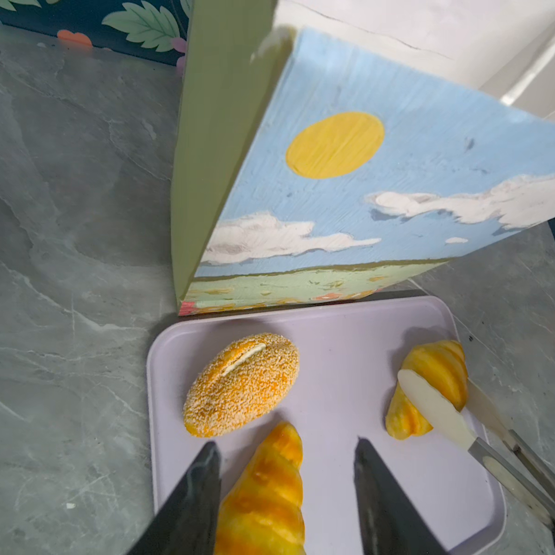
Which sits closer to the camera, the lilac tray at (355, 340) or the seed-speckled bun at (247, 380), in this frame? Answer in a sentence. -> Checking the lilac tray at (355, 340) against the seed-speckled bun at (247, 380), the one with less depth is the seed-speckled bun.
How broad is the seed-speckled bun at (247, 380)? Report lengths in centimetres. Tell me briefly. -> Measured across, the seed-speckled bun at (247, 380) comes to 6.0 centimetres.
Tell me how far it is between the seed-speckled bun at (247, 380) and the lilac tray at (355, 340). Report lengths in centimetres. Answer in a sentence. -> The estimated distance from the lilac tray at (355, 340) to the seed-speckled bun at (247, 380) is 15.7 centimetres.
